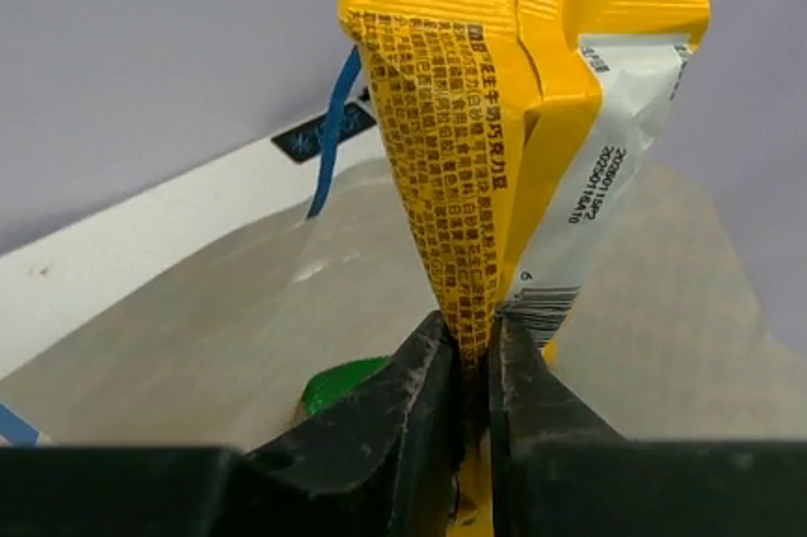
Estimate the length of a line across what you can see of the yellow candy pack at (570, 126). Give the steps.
Real span ≈ 5.1 cm
Opposite edges: (398, 185), (673, 92)
Apparent span = √((673 - 398)² + (185 - 92)²) = 290 px
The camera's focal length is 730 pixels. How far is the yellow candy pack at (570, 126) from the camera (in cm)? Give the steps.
Depth = focal length × real span / apparent span = 730 × 5.1 / 290 = 12.8 cm
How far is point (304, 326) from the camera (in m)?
0.283
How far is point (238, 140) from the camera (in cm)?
58.5
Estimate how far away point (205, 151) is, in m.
0.556
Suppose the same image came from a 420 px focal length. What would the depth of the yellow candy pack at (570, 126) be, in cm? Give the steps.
Depth = focal length × real span / apparent span = 420 × 5.1 / 290 = 7.4 cm
